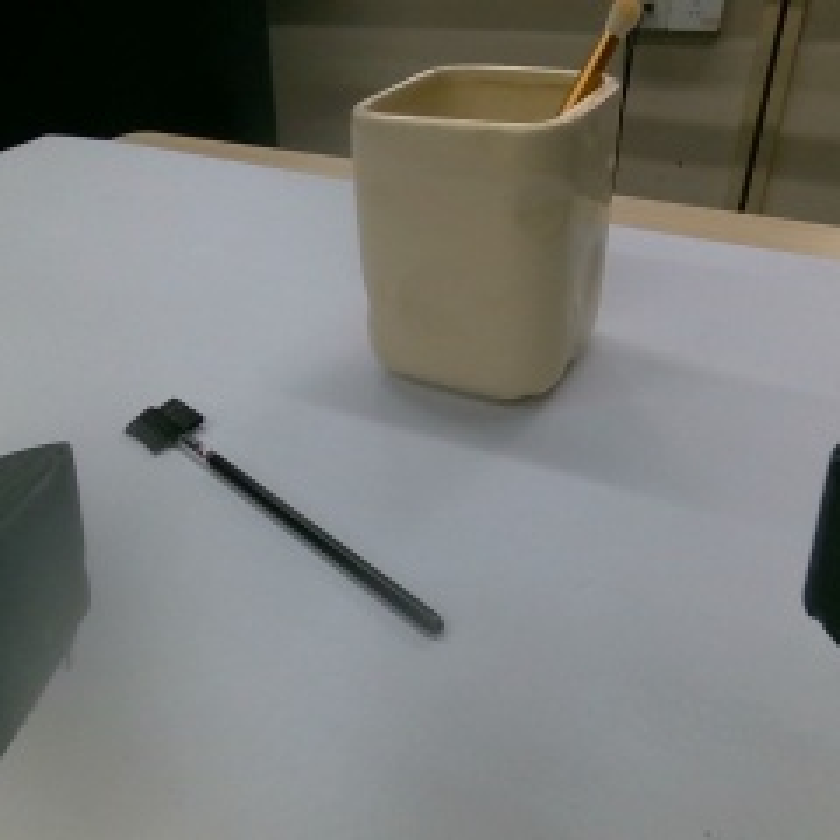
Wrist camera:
Ignore everything else; how wide is the cup (cm)?

It's about 9.7 centimetres across.

Along the viewing direction, how far away is the stick (cm)?

Roughly 28.0 centimetres from the viewpoint.

distance from camera to the brush (cm)?

The camera is 26.0 centimetres from the brush.

Say the depth of the cup. Give it in cm.

25.8 centimetres.

